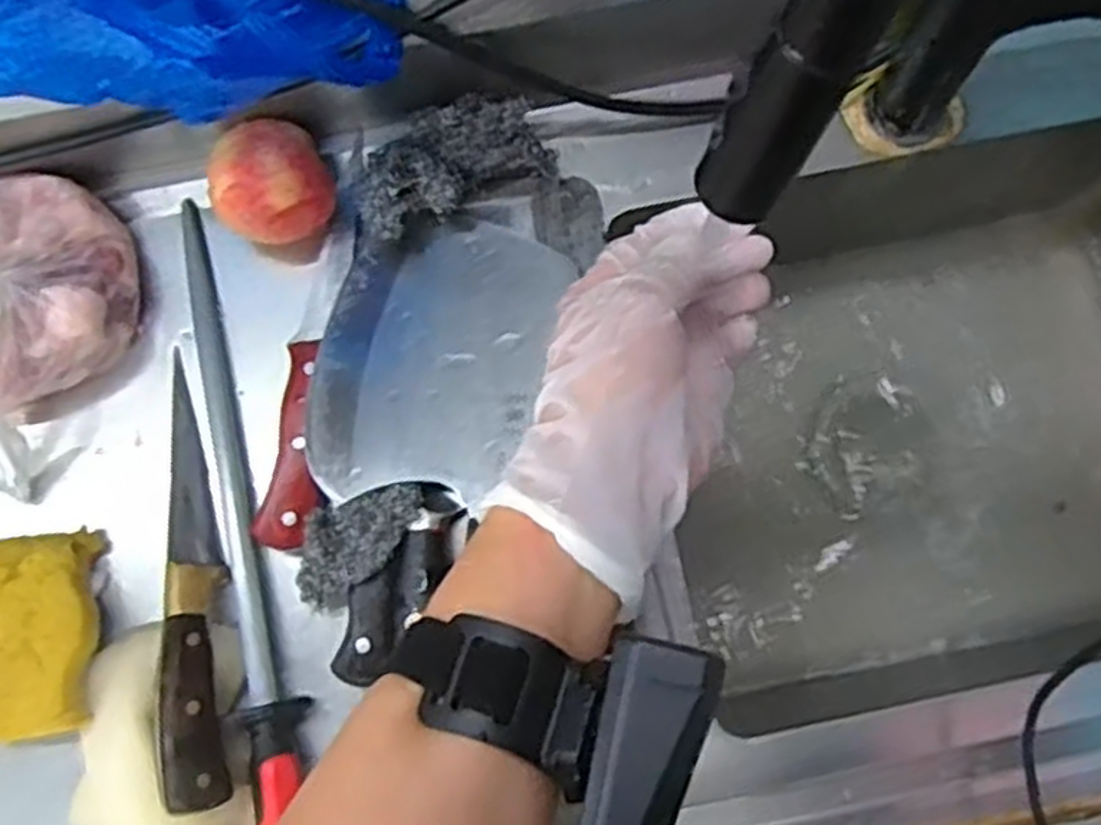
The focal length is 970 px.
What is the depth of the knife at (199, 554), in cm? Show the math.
Edge pixels: (179, 354), (191, 812)
Real size parallel to the image plane ≈ 24.9 cm
Apparent size = sqrt((191 - 179)^2 + (812 - 354)^2) = 458 px
Depth = focal length * real size / apparent size = 970 * 24.9 / 458 = 52.7 cm
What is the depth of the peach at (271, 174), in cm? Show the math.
Edge pixels: (207, 182), (335, 182)
Real size parallel to the image plane ≈ 7.3 cm
Apparent size = 335 - 207 = 128 px
Depth = focal length * real size / apparent size = 970 * 7.3 / 128 = 55.3 cm
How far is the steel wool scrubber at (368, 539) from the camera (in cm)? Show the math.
Edge pixels: (419, 483), (303, 602)
Real size parallel to the image plane ≈ 8.9 cm
Apparent size = sqrt((419 - 303)^2 + (602 - 483)^2) = 166 px
Depth = focal length * real size / apparent size = 970 * 8.9 / 166 = 52.0 cm
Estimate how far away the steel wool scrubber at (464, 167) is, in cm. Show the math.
Edge pixels: (357, 212), (540, 139)
Real size parallel to the image plane ≈ 11.2 cm
Apparent size = sqrt((540 - 357)^2 + (212 - 139)^2) = 197 px
Depth = focal length * real size / apparent size = 970 * 11.2 / 197 = 55.1 cm
